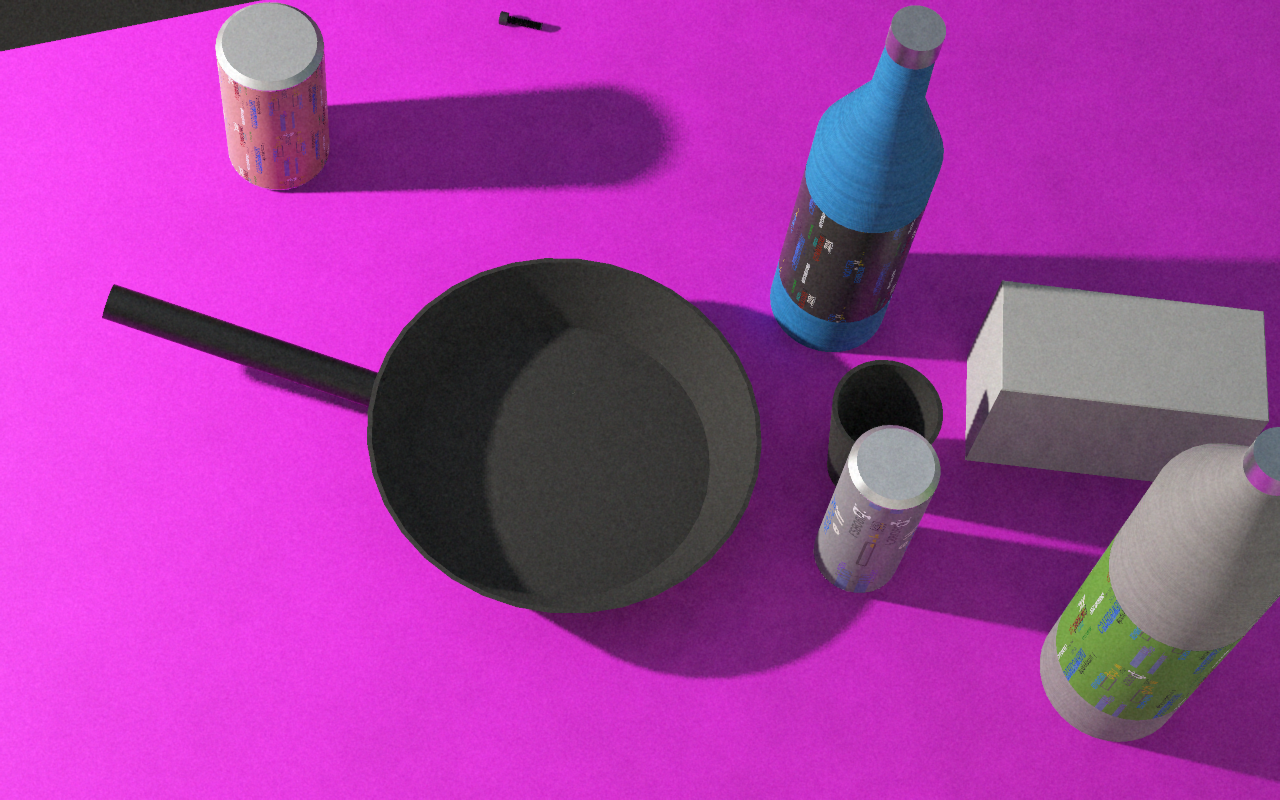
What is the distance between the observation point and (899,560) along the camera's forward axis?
4.547 ft

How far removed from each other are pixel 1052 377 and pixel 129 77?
2.101 feet

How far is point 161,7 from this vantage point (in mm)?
2630

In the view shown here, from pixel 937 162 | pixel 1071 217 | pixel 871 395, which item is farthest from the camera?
pixel 1071 217

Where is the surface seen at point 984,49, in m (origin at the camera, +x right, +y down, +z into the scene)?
(0.241, -0.245, 1.607)

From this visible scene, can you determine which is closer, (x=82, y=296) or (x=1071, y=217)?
(x=82, y=296)

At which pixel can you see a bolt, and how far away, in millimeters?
(518, 21), 1573 millimeters

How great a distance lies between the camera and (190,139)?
1.515 meters

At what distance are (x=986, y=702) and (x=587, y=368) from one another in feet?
1.064

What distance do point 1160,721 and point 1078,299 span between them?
259 millimetres

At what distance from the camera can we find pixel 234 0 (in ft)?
8.673

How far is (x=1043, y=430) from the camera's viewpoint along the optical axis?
1414 millimetres

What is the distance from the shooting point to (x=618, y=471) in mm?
1430

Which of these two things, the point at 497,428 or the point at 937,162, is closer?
the point at 937,162

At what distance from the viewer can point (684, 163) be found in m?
1.542

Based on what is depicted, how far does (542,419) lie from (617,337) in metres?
0.077

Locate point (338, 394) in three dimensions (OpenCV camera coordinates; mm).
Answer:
(-183, -3, 1398)

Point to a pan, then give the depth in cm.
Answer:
[536, 428], 143.8 cm

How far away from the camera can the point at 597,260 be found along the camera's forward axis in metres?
1.502
